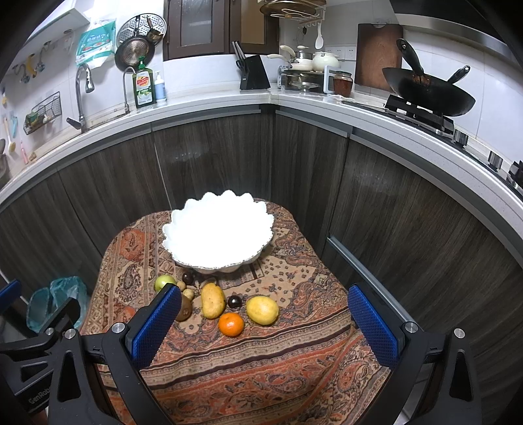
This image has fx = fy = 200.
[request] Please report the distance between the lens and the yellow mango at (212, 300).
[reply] 0.368 m
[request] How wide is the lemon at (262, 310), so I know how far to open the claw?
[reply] 0.061 m
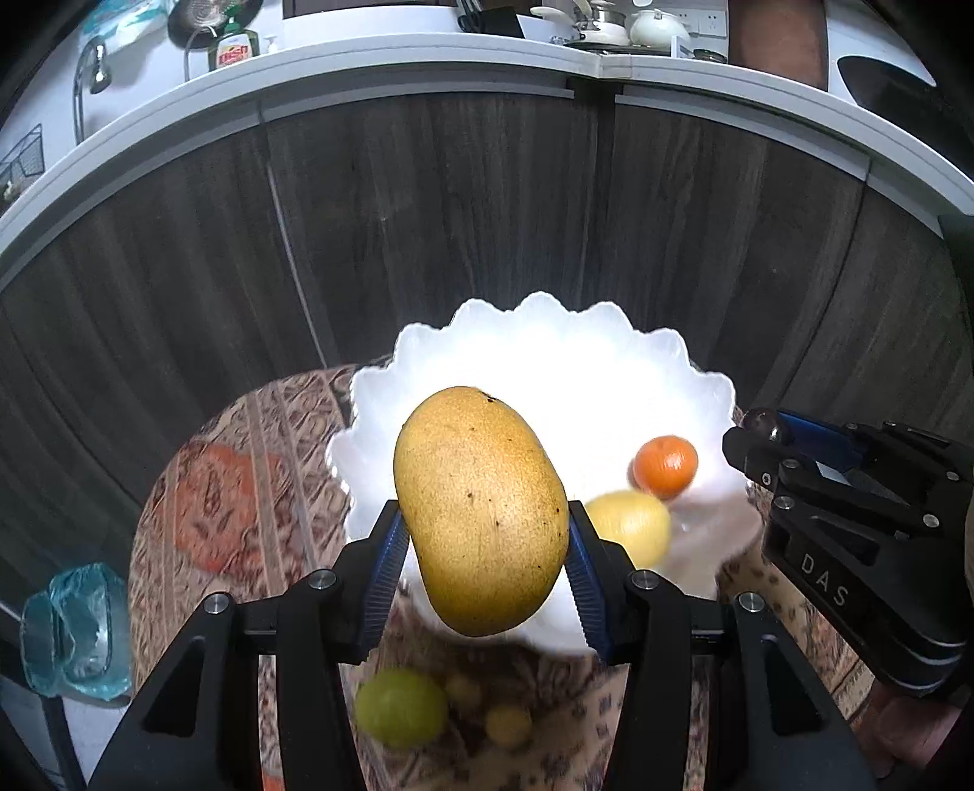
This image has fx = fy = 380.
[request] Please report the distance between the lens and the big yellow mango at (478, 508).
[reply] 0.093 m
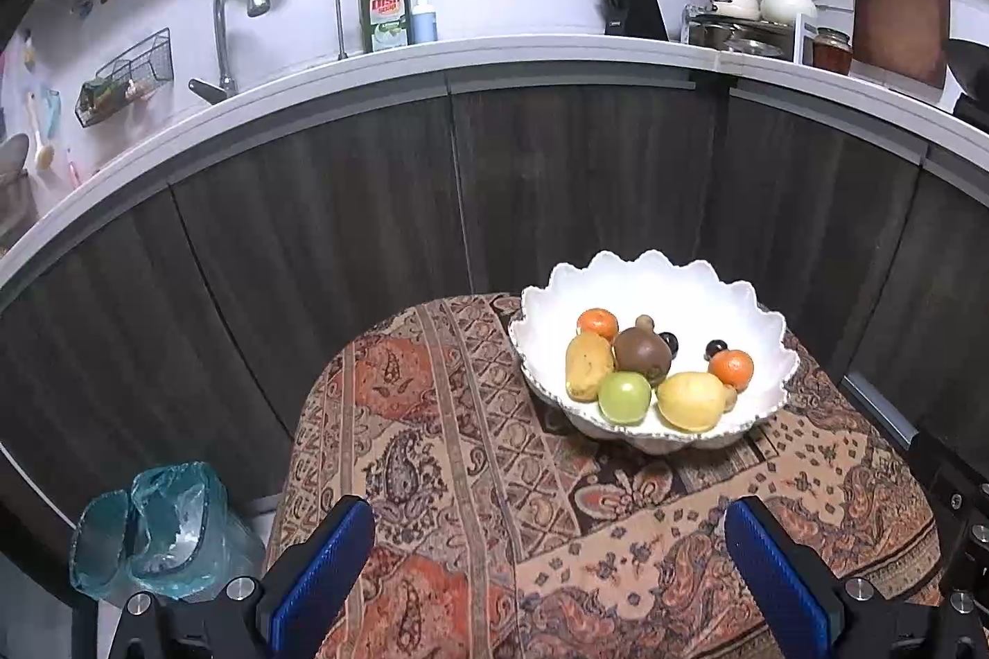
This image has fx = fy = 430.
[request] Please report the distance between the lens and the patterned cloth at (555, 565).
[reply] 0.296 m
